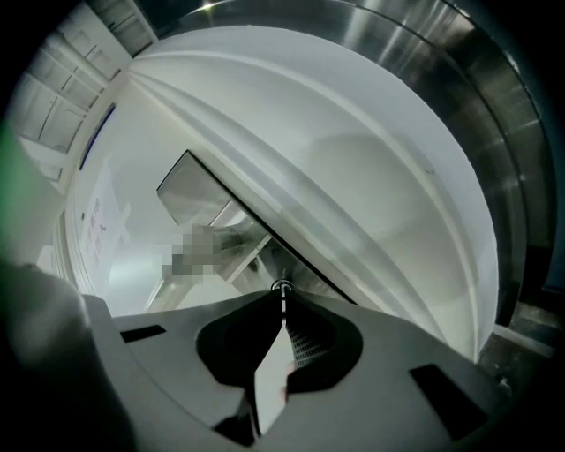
In camera coordinates, the spot at [377, 274] has a depth of 10 centimetres.
The direct distance between the spot at [188, 259] and the spot at [278, 277] works out to 8 centimetres.
Seen from the camera, the spot at [223, 246] lies at a depth of 9 centimetres.
